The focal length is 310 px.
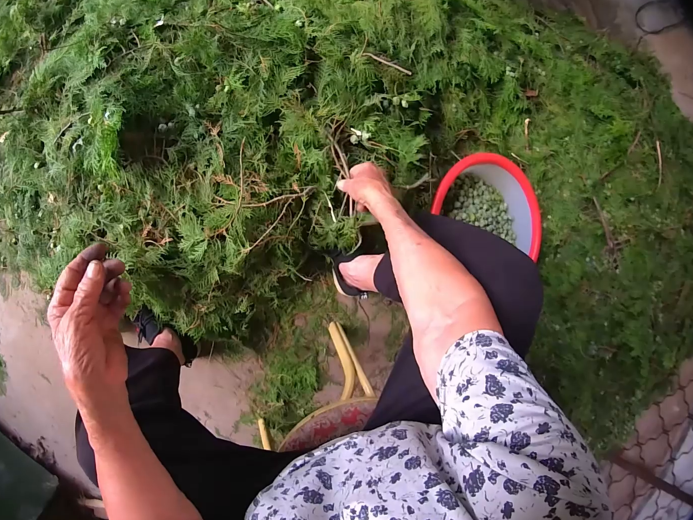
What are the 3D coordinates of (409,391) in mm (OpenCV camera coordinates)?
(90, 173, 383)

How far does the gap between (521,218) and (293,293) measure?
64.8 centimetres

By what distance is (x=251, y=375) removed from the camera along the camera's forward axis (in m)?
0.690

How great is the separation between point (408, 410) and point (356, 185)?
32.4cm

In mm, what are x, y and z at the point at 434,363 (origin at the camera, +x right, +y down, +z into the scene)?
(89, 98, 283)

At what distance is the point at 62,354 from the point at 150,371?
0.242m

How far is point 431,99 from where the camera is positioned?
667 mm

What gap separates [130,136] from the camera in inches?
14.77

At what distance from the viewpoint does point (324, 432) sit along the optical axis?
1.436 feet

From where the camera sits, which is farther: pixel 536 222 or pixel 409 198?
pixel 536 222

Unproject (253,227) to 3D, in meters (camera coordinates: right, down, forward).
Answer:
(-0.147, -0.053, 0.476)

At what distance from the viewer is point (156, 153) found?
0.404 metres

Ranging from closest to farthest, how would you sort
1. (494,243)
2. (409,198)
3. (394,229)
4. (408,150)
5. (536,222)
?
(494,243) → (394,229) → (408,150) → (409,198) → (536,222)

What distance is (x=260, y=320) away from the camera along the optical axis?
0.667 m

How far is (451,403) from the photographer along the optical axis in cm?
23.8

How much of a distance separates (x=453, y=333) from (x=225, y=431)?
27.57 inches

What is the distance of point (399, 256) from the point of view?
0.375m

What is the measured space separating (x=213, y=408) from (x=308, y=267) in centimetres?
44.0

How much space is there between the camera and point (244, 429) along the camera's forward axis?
0.699 meters

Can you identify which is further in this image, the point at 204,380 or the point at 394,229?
the point at 204,380

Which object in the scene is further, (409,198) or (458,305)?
(409,198)

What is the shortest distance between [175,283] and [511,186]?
0.858m

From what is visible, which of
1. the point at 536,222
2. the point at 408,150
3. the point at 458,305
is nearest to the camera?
the point at 458,305
